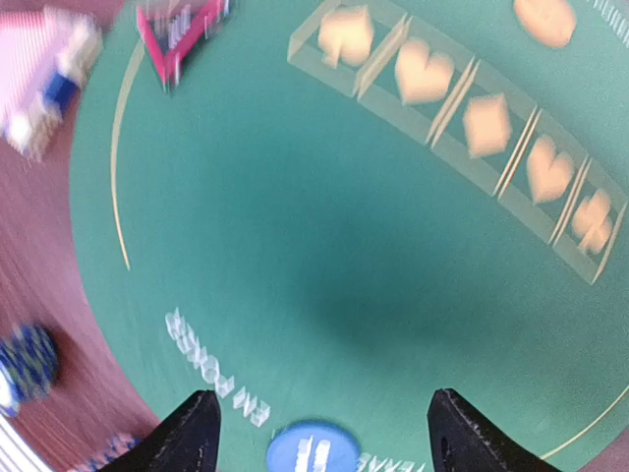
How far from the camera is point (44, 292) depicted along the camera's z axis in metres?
0.16

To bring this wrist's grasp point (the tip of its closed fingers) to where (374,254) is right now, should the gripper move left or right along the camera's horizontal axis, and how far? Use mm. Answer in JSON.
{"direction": "right", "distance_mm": 25}

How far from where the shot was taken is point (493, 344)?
0.15m

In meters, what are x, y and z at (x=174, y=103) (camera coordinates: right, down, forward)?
(-0.079, -0.071, 0.161)

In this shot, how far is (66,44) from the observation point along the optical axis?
0.15 metres

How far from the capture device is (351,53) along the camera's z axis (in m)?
0.16

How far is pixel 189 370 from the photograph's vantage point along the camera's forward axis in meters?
0.15

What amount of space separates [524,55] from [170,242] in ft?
0.77

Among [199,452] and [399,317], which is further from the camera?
[399,317]

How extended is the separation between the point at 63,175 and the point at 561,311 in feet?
1.01

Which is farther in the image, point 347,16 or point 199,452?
point 347,16

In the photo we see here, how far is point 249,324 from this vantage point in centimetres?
15.5

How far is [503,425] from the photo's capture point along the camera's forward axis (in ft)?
0.49

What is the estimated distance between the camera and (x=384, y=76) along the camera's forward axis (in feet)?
0.53

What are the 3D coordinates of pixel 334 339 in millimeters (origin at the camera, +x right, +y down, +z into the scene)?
(7, 51, 154)

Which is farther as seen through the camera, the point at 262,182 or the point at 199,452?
the point at 262,182

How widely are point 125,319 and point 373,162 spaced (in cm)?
15.5

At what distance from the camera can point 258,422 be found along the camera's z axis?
152 mm

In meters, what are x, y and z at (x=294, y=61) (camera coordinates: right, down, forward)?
(-0.013, -0.092, 0.161)

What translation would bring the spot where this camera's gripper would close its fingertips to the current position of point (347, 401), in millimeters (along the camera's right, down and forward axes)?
(12, 29, 60)

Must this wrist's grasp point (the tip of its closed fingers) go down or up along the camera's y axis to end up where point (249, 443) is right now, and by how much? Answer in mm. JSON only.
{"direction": "down", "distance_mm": 58}

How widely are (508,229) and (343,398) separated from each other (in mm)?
121

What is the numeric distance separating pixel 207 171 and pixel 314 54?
8.4 cm

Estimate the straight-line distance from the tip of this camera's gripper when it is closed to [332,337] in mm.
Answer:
63

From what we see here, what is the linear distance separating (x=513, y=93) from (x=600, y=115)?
0.07m
